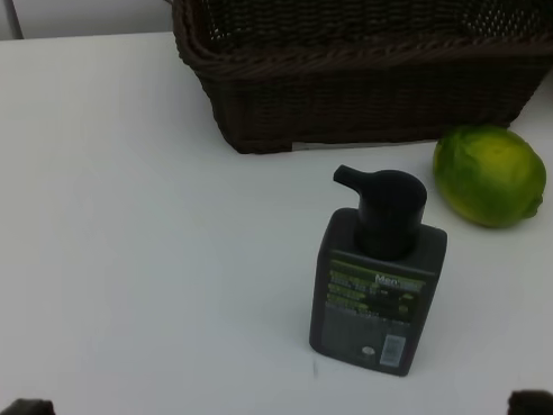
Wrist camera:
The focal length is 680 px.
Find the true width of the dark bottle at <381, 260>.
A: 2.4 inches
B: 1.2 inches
A: 2.4 inches
